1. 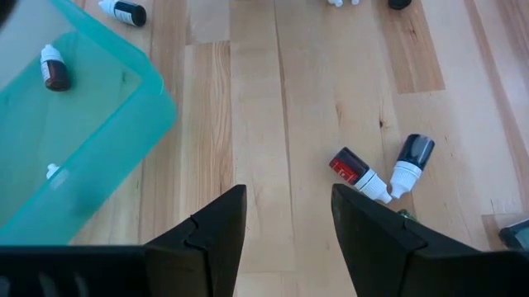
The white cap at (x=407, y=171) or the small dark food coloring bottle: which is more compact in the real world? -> white cap
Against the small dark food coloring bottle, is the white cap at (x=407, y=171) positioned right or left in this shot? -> right
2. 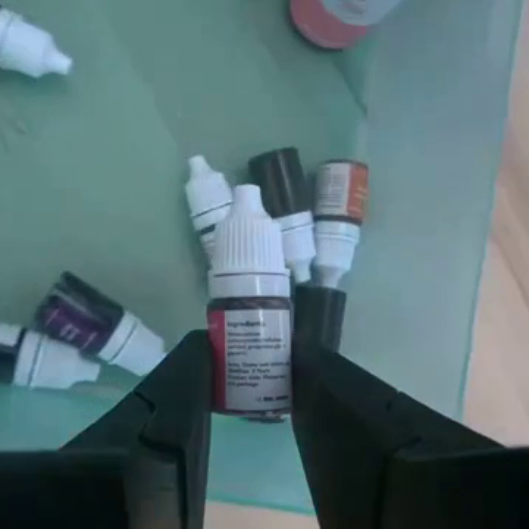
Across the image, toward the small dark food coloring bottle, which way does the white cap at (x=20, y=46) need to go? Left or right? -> right
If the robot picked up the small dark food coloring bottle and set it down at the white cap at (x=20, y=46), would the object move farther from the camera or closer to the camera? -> farther
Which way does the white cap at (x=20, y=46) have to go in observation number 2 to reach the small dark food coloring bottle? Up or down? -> down
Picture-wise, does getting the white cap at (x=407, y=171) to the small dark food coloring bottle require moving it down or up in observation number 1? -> up
